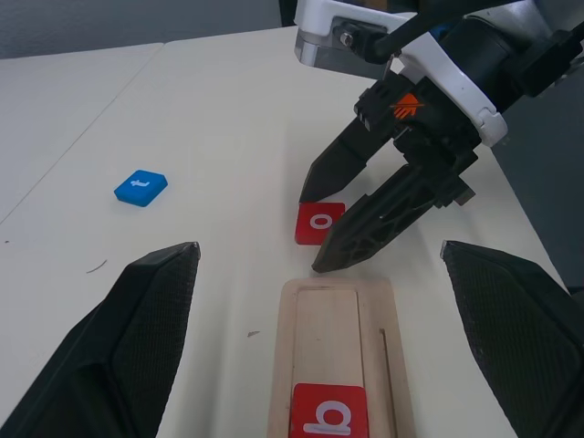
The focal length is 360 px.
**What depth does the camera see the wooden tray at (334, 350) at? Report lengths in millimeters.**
190 mm

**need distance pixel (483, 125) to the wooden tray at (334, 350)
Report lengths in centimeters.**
13.2 cm

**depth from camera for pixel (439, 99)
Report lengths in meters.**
0.168 m

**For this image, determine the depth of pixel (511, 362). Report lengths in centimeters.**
7.3 cm

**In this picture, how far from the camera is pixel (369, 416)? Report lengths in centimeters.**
16.4 cm

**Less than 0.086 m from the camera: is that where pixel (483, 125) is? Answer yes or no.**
No

